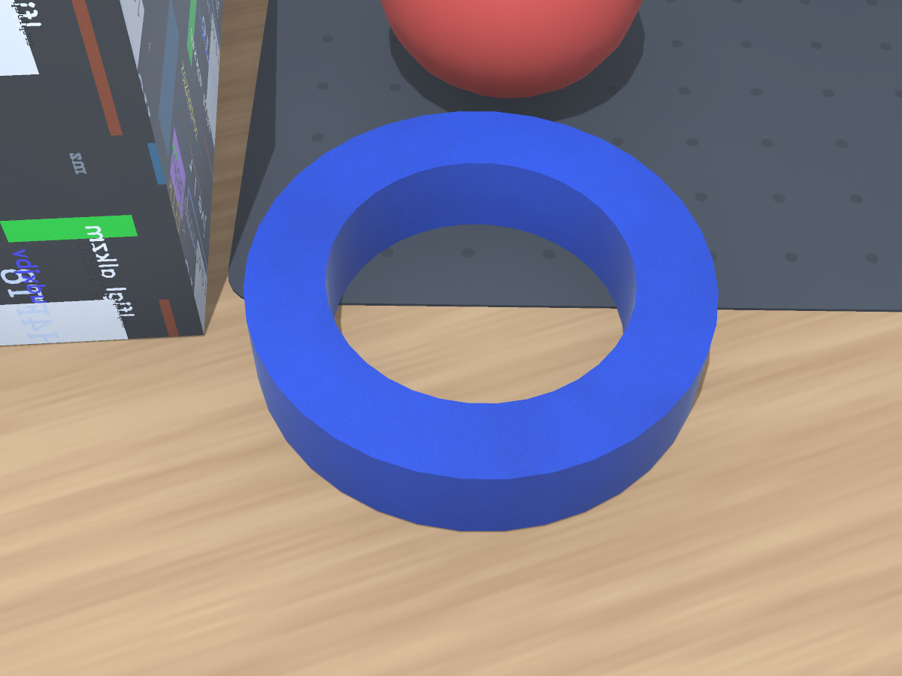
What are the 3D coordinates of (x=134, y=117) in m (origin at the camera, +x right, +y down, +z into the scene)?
(-0.066, -0.046, 0.255)

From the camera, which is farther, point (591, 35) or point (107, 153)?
point (591, 35)

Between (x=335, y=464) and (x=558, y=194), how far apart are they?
9.6 centimetres

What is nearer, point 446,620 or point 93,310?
point 446,620

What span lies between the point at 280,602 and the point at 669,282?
11.9 cm

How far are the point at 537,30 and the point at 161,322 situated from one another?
125 mm

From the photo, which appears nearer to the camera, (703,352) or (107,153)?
(107,153)

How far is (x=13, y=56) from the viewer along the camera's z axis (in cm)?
24.0

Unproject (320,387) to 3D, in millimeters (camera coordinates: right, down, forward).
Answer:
(-30, 11, 278)

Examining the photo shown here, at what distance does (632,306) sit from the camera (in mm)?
303

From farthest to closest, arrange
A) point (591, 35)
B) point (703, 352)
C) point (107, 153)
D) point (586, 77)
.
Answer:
1. point (586, 77)
2. point (591, 35)
3. point (703, 352)
4. point (107, 153)

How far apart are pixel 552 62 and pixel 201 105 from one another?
0.318 feet

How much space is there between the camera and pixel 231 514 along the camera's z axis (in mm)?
286

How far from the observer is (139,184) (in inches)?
10.66

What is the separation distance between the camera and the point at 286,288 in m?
0.295

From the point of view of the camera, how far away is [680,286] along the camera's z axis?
0.973ft

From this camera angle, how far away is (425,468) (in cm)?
26.5

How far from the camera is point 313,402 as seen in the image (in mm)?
275

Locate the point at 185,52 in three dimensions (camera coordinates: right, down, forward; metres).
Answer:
(-0.068, -0.073, 0.310)

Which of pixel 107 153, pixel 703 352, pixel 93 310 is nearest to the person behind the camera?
pixel 107 153

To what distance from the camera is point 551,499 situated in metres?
0.275

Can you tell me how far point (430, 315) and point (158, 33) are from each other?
0.326ft

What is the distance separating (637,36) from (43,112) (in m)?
0.204
